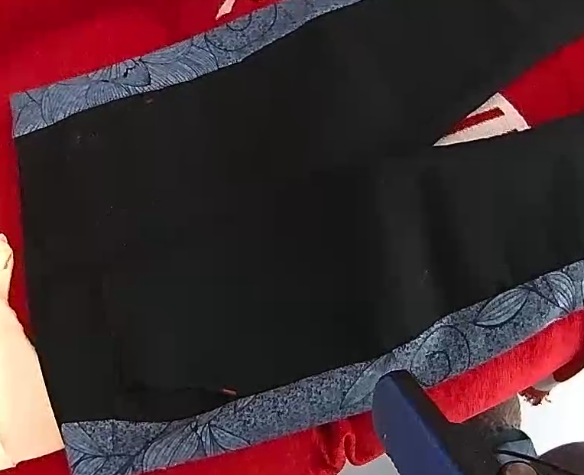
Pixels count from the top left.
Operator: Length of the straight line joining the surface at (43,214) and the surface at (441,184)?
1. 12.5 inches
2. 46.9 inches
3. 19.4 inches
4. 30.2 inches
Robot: 1. 12.5 inches
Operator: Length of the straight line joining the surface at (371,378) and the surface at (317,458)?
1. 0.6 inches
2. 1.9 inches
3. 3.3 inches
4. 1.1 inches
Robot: 3. 3.3 inches
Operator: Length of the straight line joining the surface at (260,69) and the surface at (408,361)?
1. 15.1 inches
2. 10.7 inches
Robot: 2. 10.7 inches
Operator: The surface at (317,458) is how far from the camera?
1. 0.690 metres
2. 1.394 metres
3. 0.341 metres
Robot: 3. 0.341 metres
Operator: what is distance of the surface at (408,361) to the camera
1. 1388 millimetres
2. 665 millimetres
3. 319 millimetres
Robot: 3. 319 millimetres
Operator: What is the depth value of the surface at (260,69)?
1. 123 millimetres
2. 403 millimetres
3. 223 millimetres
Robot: 2. 403 millimetres
